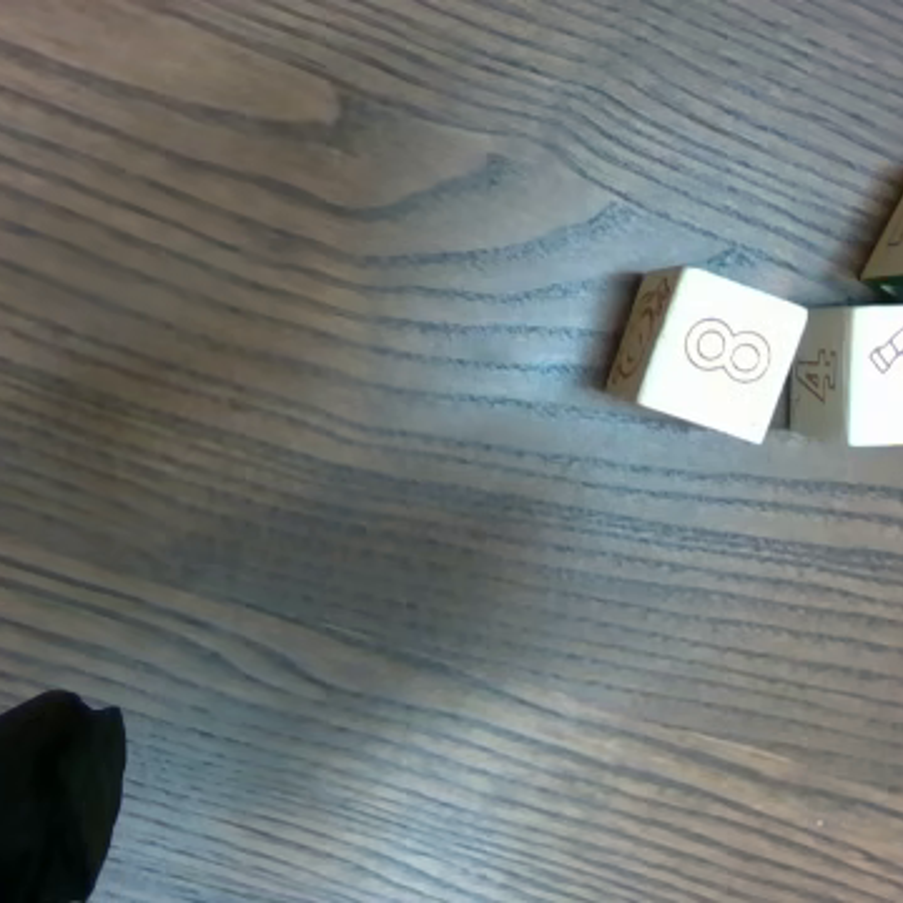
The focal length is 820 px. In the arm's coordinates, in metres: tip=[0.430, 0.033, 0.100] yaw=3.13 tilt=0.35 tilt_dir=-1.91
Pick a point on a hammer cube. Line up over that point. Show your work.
Hammer cube: at (884, 372)
Where the gripper would land: (435, 538)
Gap right in the picture ~ 0.094 m
Gap up in the picture ~ 0.042 m
Picture right, in the arm's axes = (cos(yaw), sin(yaw)) = (cos(3.13), sin(3.13)) = (-1.000, 0.012)
Picture up, in the arm's axes = (-sin(yaw), cos(yaw)) = (-0.012, -1.000)
Move = gap right * picture right + gap up * picture up = 0.094 * (-1.000, 0.012) + 0.042 * (-0.012, -1.000) = (-0.095, -0.041) m
Goal = tip + move = (0.430, 0.033) + (-0.095, -0.041) = (0.335, -0.008) m
Distance to move = sqrt((-0.095)**2 + (-0.041)**2) = 0.103 m
Already lined up (within 0.02 m)? 0.103 >= 0.02, so no
